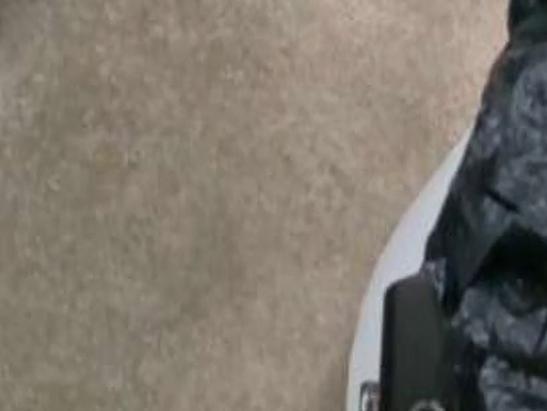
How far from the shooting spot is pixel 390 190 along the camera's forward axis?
442 mm

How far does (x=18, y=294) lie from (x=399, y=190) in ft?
0.763

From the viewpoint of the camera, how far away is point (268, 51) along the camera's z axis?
471 mm

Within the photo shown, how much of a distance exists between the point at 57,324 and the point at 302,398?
0.140 m

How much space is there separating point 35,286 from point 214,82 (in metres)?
0.145

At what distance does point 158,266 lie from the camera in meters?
0.413

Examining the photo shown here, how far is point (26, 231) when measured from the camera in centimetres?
41.7

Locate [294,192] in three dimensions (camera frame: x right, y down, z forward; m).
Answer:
(0.015, -0.006, 0.436)

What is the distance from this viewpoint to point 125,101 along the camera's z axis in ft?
1.475

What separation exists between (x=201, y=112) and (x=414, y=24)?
0.164 meters

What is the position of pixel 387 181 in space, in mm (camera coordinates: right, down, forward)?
(78, -12, 444)

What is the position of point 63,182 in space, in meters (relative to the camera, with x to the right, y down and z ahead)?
(-0.120, -0.009, 0.428)

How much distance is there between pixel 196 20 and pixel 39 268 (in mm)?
159

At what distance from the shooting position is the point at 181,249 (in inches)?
16.46

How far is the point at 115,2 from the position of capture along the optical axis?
0.474 meters

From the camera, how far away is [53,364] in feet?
1.283

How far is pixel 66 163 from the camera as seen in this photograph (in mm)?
432
